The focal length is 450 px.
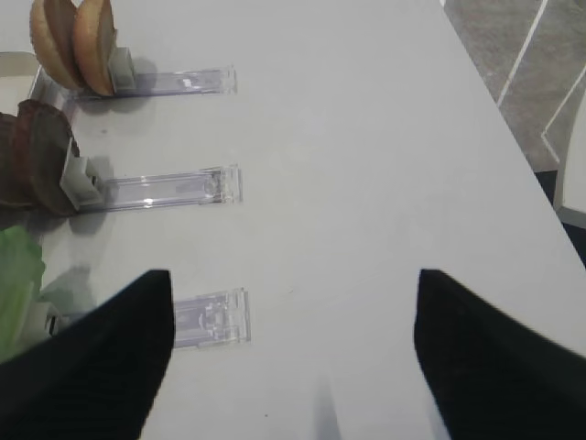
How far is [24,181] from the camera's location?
29.3cm

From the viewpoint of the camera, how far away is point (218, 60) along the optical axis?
1.611 feet

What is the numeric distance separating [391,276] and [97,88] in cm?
29.9

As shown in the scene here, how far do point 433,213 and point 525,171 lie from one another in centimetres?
10.7

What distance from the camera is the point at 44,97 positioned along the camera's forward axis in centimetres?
41.9

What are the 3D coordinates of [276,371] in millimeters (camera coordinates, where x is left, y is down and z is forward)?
(12, 107, 290)

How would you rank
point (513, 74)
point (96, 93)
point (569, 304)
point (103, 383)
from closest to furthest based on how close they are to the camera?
1. point (103, 383)
2. point (569, 304)
3. point (96, 93)
4. point (513, 74)

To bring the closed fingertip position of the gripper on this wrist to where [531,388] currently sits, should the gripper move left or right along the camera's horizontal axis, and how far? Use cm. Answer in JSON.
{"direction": "right", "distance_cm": 3.7}

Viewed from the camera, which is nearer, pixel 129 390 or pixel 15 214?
pixel 129 390

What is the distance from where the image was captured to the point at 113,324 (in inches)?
3.43

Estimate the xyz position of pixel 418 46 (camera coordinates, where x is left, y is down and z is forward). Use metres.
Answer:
(-0.143, -0.185, 0.521)

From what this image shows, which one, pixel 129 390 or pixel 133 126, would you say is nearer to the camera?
pixel 129 390

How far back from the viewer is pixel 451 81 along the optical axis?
486 millimetres

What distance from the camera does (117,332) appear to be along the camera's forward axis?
8.6cm

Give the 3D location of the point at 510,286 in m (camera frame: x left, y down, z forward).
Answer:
(-0.161, 0.060, 0.339)

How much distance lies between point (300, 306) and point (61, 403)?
0.843ft

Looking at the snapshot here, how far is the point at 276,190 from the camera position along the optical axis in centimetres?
38.1

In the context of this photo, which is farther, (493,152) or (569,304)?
(493,152)

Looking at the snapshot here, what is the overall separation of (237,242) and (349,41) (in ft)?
0.982

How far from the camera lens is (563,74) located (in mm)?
1719

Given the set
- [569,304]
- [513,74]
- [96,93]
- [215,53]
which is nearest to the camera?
[569,304]

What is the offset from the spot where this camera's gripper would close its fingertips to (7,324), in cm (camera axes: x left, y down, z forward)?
(15.2, 3.8, 11.6)

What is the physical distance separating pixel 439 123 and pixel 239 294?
26.6 cm

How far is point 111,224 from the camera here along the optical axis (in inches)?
13.77

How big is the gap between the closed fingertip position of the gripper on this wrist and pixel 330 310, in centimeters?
20.1

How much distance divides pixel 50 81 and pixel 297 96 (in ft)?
0.780

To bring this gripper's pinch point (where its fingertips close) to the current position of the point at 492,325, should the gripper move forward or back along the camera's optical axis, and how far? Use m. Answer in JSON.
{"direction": "back", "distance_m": 0.034}
